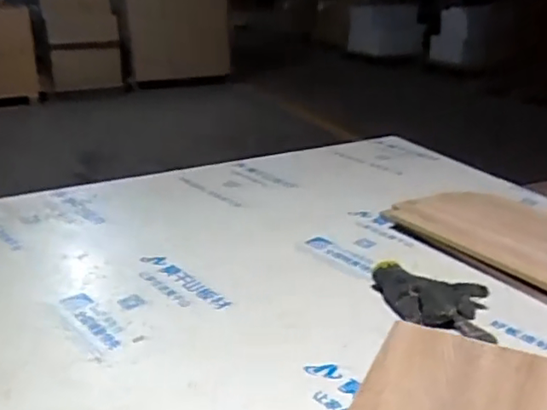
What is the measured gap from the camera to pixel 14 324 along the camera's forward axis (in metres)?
0.836

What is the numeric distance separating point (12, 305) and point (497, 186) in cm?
112.7

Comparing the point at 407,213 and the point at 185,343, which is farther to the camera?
the point at 407,213

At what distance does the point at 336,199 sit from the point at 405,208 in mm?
284

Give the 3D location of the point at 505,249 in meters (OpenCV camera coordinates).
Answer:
(0.400, 0.077, 1.000)

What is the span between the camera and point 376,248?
1088mm

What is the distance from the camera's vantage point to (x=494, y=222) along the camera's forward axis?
43.86 inches

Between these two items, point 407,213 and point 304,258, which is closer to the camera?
point 304,258

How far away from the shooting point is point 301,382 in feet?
2.397

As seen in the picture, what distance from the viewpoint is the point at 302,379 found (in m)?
0.736

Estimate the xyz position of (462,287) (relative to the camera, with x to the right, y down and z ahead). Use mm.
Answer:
(293, 129, 900)

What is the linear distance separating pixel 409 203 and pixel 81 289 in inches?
26.25

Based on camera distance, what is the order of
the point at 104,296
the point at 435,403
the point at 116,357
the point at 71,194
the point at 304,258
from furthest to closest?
the point at 71,194, the point at 304,258, the point at 104,296, the point at 116,357, the point at 435,403

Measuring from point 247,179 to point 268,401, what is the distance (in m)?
0.772

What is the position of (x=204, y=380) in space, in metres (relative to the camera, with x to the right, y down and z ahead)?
(-0.086, 0.218, 0.721)

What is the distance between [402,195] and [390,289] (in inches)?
25.62

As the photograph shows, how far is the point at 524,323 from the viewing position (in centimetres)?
85.5

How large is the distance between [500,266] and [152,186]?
742 millimetres

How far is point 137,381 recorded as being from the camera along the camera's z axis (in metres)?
0.721

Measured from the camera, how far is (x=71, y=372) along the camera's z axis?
2.442 ft

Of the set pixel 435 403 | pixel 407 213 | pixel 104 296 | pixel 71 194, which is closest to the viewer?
pixel 435 403

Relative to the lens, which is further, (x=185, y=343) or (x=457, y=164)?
(x=457, y=164)

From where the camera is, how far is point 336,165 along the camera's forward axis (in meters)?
1.561
